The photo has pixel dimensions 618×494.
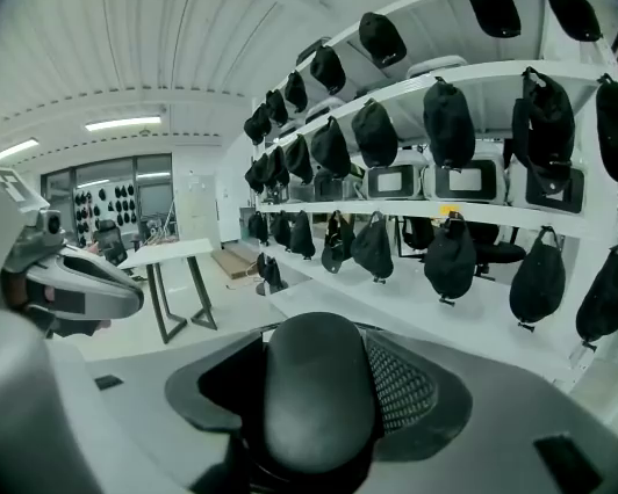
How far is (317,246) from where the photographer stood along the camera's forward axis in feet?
4.444

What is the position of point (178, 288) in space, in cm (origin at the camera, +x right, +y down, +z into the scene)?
(-189.6, 59.7, 217.4)

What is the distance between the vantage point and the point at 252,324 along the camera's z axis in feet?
5.004

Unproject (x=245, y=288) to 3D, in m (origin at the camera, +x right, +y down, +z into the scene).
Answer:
(-0.840, 0.547, 2.222)

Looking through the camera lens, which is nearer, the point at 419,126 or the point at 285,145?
the point at 419,126

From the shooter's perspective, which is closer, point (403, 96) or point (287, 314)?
point (403, 96)

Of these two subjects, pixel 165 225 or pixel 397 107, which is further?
pixel 165 225

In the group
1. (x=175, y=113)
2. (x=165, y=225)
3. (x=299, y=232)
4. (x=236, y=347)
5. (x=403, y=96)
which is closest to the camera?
(x=236, y=347)

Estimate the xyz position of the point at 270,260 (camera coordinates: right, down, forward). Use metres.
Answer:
(-0.313, 0.107, 1.385)

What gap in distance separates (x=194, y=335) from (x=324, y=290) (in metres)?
1.301

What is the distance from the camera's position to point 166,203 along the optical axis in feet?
11.152

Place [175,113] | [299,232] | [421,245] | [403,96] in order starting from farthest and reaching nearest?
1. [175,113]
2. [421,245]
3. [299,232]
4. [403,96]

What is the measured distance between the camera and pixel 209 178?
357.7 cm

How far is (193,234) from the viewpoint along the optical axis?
3.512 metres

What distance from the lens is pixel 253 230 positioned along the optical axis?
1.409 metres

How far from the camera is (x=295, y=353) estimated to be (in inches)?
3.30

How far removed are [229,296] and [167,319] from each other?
0.759 m

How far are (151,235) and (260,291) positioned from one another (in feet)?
10.506

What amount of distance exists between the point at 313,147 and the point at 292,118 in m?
0.693

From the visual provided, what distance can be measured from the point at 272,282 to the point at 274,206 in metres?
0.592

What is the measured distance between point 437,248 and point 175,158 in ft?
15.625

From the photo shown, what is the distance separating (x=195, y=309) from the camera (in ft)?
5.611

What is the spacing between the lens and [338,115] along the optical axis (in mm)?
650
